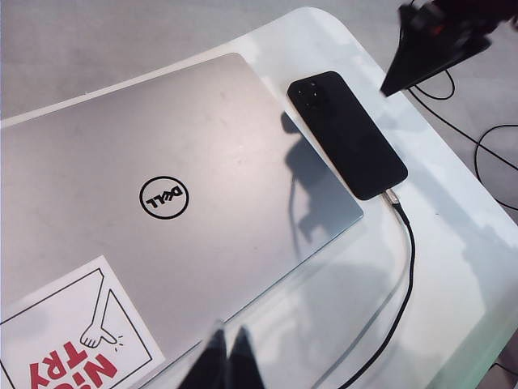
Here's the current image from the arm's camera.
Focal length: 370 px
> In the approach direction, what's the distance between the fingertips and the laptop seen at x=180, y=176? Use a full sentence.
To be level with the laptop seen at x=180, y=176, the gripper must still advance 0.23 meters.
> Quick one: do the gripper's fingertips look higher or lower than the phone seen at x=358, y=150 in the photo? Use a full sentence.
In the photo, the gripper's fingertips appear lower than the phone seen at x=358, y=150.
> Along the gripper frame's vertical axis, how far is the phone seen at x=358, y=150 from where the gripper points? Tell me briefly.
Shift 0.08 meters down.
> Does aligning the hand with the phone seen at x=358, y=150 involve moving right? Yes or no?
yes
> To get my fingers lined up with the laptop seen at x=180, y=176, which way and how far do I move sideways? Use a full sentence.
To line the gripper up with the laptop seen at x=180, y=176, it needs to move 0.07 meters to the left.
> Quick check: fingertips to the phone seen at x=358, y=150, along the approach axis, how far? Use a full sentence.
Projected onto the approach axis, the distance from the fingertips to the phone seen at x=358, y=150 comes to 0.32 meters.
